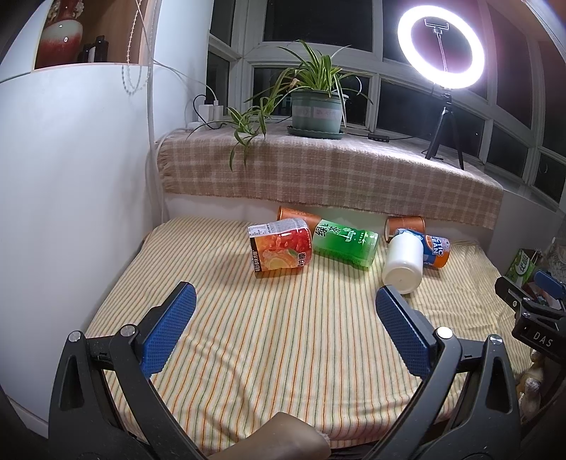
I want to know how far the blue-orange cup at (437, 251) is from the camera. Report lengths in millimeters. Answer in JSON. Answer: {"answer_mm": 359}
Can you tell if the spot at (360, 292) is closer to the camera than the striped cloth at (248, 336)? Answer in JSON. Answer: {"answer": false}
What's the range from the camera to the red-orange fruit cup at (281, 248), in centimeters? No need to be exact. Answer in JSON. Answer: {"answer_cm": 34}
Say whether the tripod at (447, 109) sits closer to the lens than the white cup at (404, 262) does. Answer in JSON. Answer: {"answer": false}
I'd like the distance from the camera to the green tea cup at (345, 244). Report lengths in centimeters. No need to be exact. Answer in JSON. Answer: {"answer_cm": 38}
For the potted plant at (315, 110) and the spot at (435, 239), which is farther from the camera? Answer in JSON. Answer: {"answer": "potted plant at (315, 110)"}
